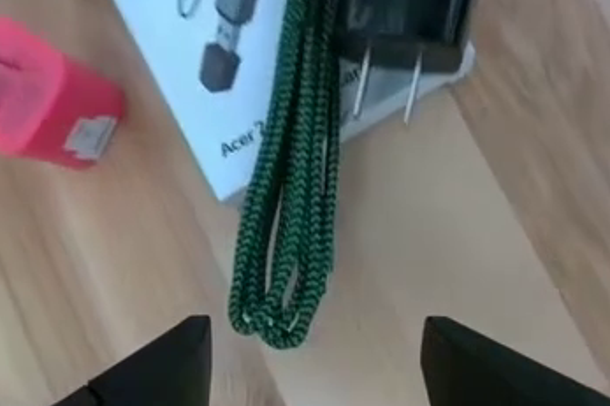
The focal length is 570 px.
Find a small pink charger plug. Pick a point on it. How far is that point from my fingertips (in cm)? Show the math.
Where the fingertips would meet: at (322, 343), depth ≈ 11.0 cm
Small pink charger plug: at (37, 106), depth ≈ 16.1 cm
Forward = object depth - fingertip depth = 16.1 - 11.0 = 5.1 cm
Right of the fingertips ≈ -7.6 cm
Down from the fingertips ≈ -5.8 cm
Straight-line distance = sqrt(forward^2 + right^2 + down^2) = sqrt(5.1^2 + (-7.6)^2 + (-5.8)^2) = 10.8 cm
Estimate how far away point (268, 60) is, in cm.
16.6
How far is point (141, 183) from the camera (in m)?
0.19
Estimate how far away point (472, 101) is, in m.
0.17
